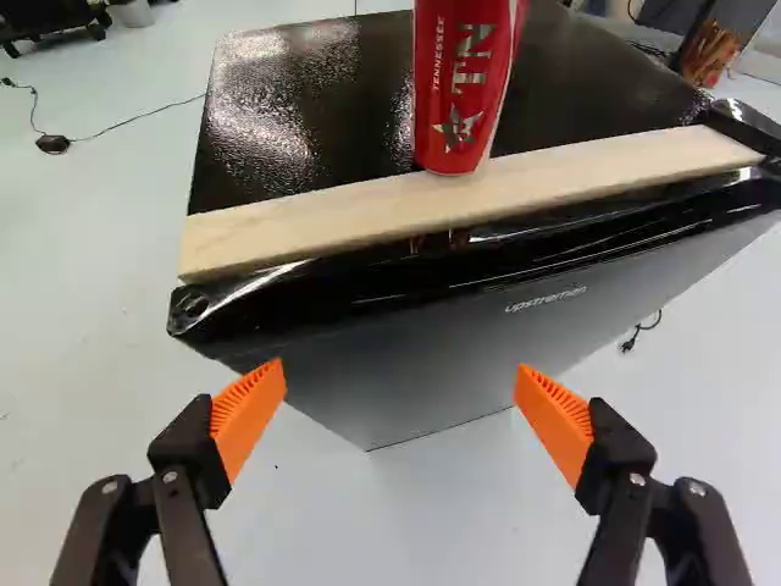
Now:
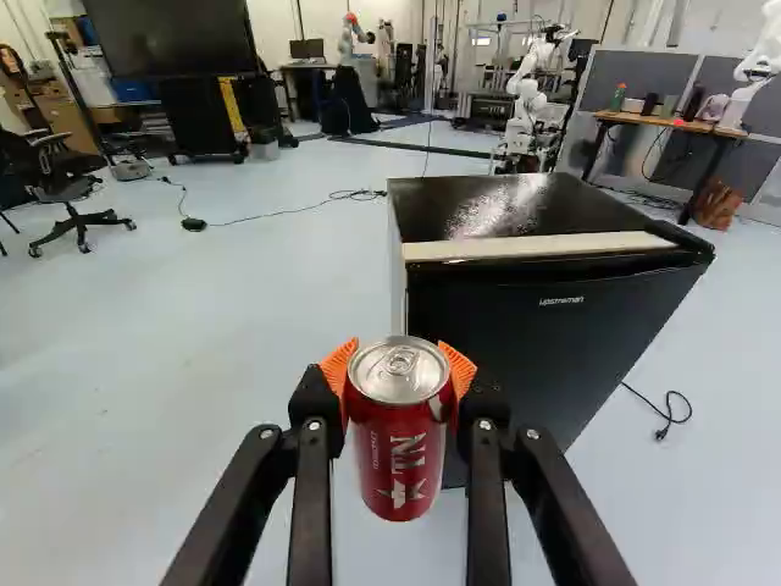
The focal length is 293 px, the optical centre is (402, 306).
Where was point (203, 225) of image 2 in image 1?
[65, 143]
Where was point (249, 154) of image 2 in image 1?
[112, 22]
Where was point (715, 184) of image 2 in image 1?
[710, 27]
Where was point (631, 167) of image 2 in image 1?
[615, 5]
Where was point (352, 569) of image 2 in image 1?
[313, 547]
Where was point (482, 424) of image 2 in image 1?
on the gripper
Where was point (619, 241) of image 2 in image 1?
[668, 155]
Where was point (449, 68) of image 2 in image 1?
out of view
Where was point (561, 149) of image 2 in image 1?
out of view
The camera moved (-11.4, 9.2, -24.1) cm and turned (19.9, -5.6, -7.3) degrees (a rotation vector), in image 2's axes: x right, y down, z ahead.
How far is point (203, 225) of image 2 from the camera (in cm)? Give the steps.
Match in image 1: (65, 143)
Lens distortion: too large to triangulate
Depth by eye ≈ 224.2 cm
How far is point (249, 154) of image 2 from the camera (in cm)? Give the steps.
Match in image 1: (112, 22)
Lens distortion: too large to triangulate
Depth by eye ≈ 400.3 cm
